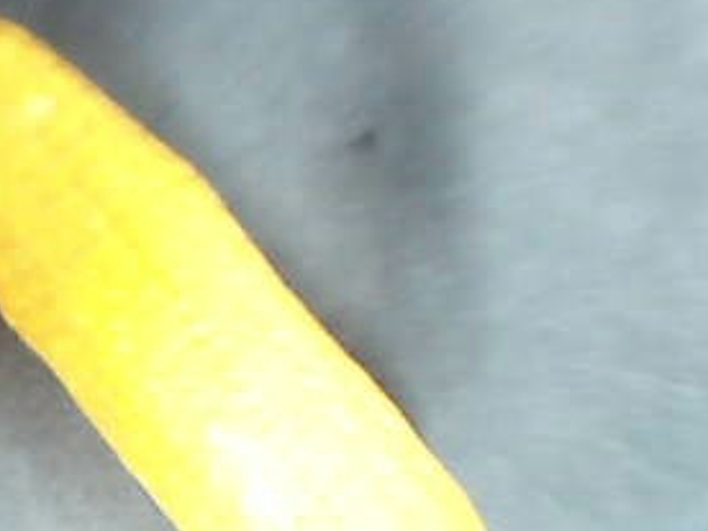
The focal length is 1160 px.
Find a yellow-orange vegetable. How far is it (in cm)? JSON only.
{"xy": [329, 524], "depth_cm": 18.2}
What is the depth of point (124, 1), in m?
0.22
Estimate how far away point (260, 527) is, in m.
0.18
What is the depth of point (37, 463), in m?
0.21
